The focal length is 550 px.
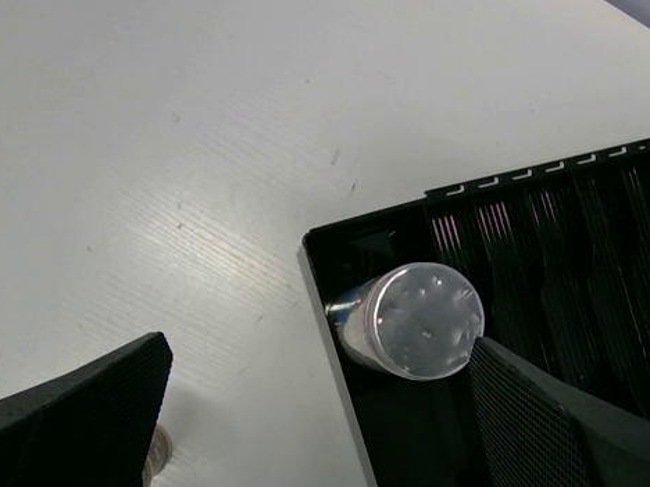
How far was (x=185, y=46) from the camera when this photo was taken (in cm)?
42.6

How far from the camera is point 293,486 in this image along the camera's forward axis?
0.38 meters

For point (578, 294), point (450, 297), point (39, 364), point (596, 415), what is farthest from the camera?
point (578, 294)

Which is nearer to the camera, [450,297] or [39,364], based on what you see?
[450,297]

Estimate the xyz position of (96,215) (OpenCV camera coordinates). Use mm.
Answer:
(-164, -20, 396)

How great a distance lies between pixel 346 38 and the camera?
44.3cm

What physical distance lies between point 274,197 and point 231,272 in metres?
0.07

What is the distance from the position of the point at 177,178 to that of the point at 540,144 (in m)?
0.29

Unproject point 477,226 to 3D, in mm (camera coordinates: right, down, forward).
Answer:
(118, -13, 420)

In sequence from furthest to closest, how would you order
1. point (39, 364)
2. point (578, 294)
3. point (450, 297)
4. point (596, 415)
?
point (578, 294), point (39, 364), point (450, 297), point (596, 415)

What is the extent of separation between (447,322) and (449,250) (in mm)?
161

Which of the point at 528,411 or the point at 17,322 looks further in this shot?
the point at 17,322

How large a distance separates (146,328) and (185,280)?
0.04m

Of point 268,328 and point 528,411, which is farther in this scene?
point 268,328

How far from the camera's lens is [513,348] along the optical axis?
0.41m

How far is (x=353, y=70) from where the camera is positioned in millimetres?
440

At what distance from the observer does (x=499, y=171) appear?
0.44m

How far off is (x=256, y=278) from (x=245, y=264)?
13 mm

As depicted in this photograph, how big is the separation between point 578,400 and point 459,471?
0.34m

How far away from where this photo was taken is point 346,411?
395mm

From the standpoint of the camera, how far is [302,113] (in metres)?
0.43

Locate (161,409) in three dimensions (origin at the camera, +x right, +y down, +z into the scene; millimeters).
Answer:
(-115, 118, 379)

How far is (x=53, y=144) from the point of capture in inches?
15.79
